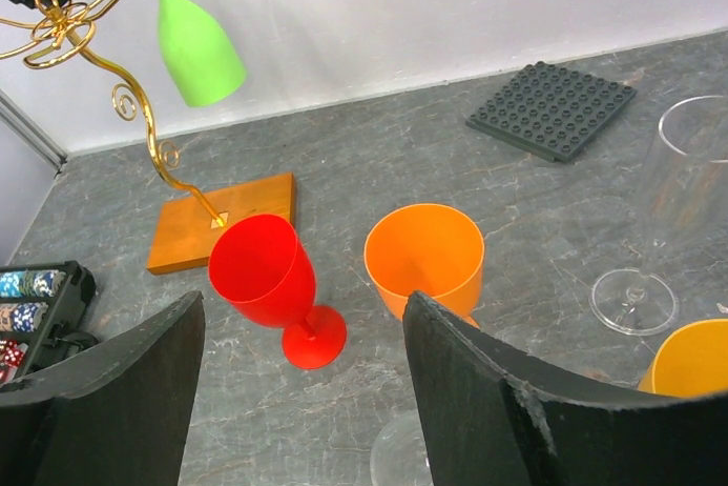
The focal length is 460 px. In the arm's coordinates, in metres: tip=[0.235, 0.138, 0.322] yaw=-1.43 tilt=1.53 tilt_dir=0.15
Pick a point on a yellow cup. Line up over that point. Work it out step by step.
Yellow cup: at (705, 360)
Going straight down, the gripper lands at: (396, 428)
Offset right in the picture ≈ 0.175 m
Offset up in the picture ≈ 0.025 m
Picture right, in the arm's axes = (cos(yaw), sin(yaw)) = (cos(-1.43), sin(-1.43)) = (0.140, -0.990)
Picture up, in the arm's axes = (-sin(yaw), cos(yaw)) = (0.990, 0.140)
Move = offset right × picture right + offset up × picture up = 0.175 × (0.140, -0.990) + 0.025 × (0.990, 0.140) = (0.049, -0.170) m
Goal = tip + move = (0.235, 0.138) + (0.049, -0.170) = (0.284, -0.032) m
Distance to move = √(0.049² + (-0.170)²) = 0.177 m
Lined up before moving (within 0.02 m)? 0.177 ≥ 0.02, so no
